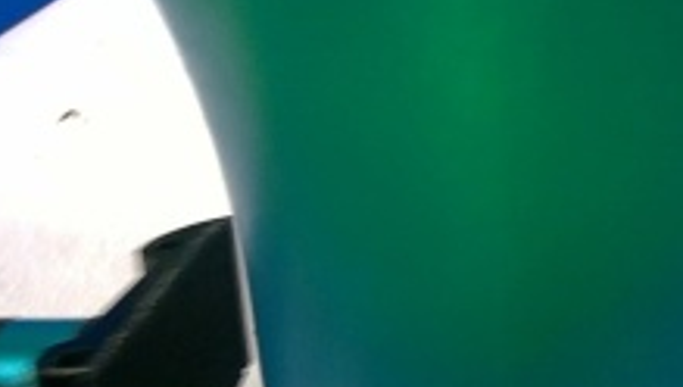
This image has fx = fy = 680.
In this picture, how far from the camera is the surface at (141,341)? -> Its depth is about 0.075 m.
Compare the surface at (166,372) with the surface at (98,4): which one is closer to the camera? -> Should be the surface at (166,372).
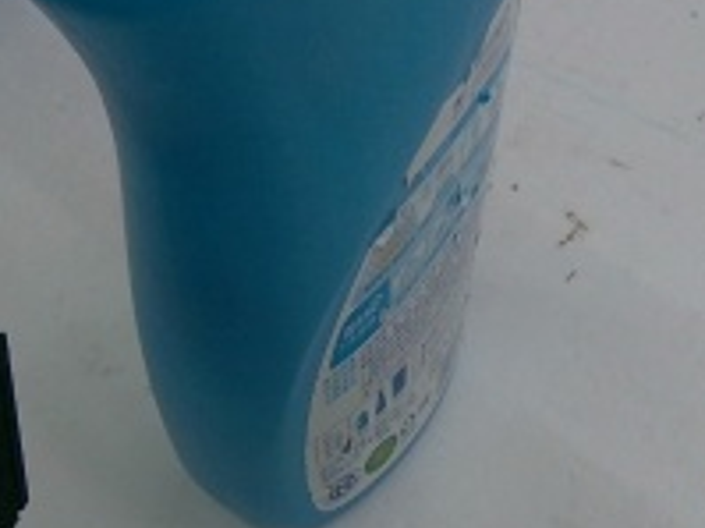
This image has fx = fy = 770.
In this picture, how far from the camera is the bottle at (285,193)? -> Its depth is about 0.106 m.
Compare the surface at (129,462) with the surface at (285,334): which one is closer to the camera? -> Should be the surface at (285,334).
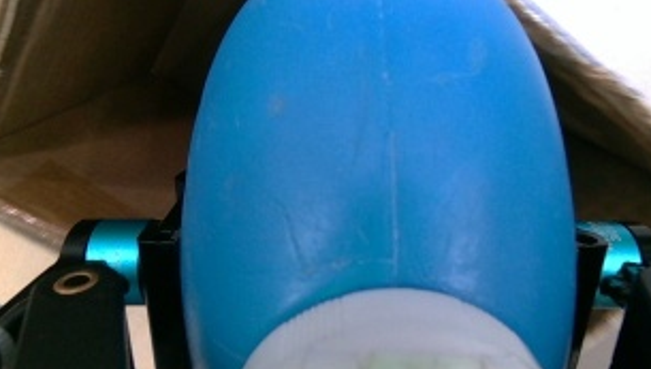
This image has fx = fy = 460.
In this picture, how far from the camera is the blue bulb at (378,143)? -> Its depth is about 0.068 m.
